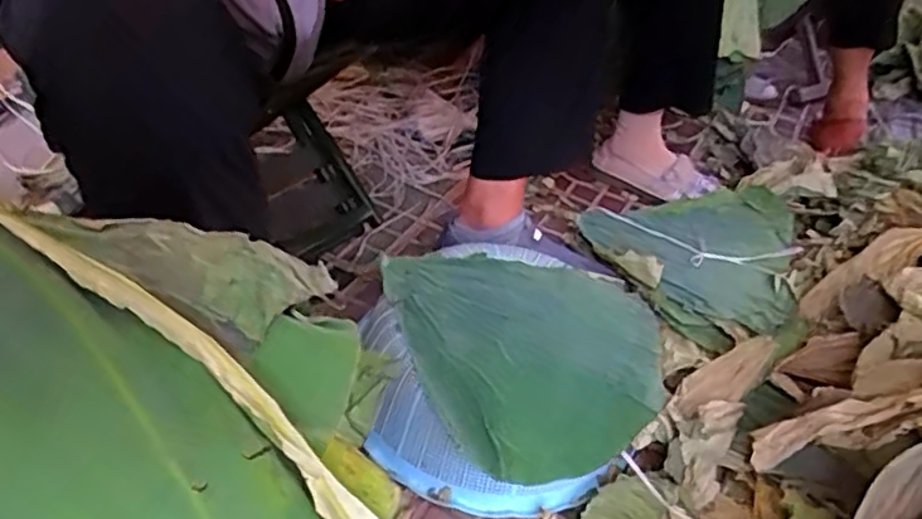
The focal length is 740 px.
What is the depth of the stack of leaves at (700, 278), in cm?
110.2
